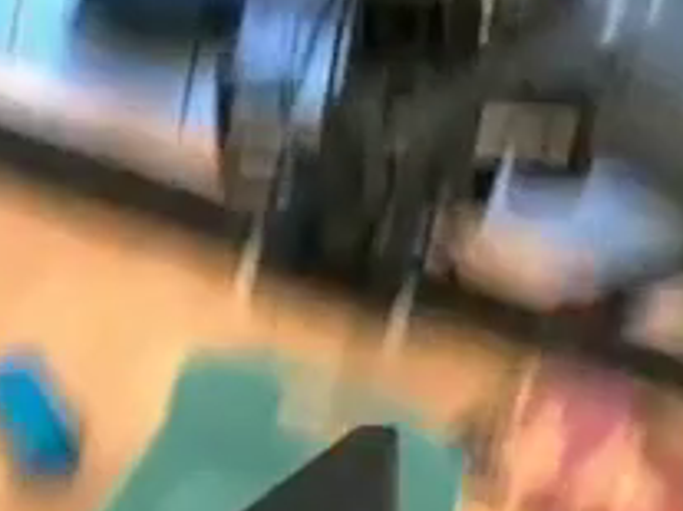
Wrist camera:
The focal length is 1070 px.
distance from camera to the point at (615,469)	649 millimeters
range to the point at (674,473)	661 millimeters
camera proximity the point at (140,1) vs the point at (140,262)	the point at (140,262)
